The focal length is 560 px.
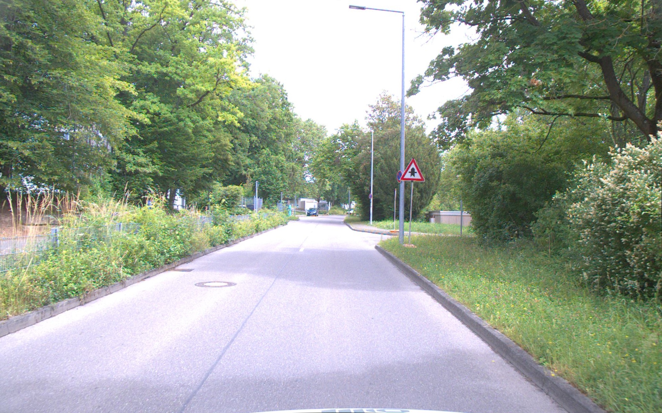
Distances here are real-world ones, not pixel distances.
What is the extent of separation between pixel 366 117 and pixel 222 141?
2197cm

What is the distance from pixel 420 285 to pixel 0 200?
1705cm

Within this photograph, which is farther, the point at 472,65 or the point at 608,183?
the point at 472,65

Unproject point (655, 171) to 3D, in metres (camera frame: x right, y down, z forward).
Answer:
(4.31, -0.41, 7.51)

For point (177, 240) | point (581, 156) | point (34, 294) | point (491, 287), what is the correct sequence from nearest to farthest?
point (34, 294) < point (491, 287) < point (177, 240) < point (581, 156)

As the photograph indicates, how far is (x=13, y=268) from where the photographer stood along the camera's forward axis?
24.1ft

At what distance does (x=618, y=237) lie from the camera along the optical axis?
26.3ft

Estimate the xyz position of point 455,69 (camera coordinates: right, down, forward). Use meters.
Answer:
(2.70, -2.90, 12.63)

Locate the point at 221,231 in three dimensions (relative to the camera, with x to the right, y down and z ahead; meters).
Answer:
(-3.95, 0.91, 19.15)

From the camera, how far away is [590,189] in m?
8.65

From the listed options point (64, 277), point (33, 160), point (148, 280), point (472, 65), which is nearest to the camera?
point (64, 277)

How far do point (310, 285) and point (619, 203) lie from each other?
18.3ft

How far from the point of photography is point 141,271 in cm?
1099

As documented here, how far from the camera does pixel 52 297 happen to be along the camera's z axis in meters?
7.45

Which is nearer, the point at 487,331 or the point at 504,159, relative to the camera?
the point at 487,331

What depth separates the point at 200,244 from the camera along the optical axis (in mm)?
16444

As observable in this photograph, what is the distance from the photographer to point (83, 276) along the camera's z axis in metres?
8.48

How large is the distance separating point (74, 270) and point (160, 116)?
88.0 ft

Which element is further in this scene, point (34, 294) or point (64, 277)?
point (64, 277)

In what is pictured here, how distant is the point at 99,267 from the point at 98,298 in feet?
2.18

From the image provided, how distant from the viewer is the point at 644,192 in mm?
6980

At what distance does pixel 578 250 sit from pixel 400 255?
665 centimetres

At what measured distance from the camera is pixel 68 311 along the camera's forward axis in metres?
7.70
